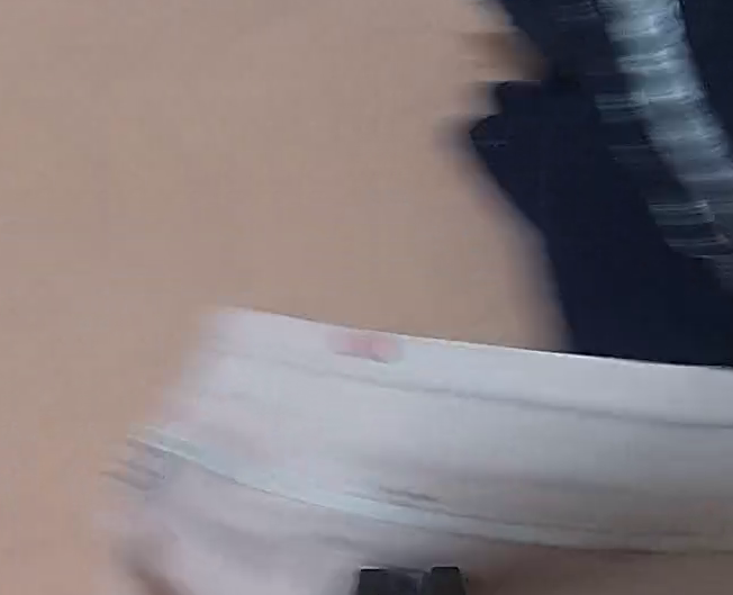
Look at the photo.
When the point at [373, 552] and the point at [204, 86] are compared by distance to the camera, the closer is the point at [373, 552].
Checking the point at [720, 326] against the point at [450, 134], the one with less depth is the point at [720, 326].
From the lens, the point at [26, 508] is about 138 mm away.
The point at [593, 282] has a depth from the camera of 140 mm.
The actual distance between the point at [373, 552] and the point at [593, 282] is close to 71 mm.
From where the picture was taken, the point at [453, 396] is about 133 mm away.
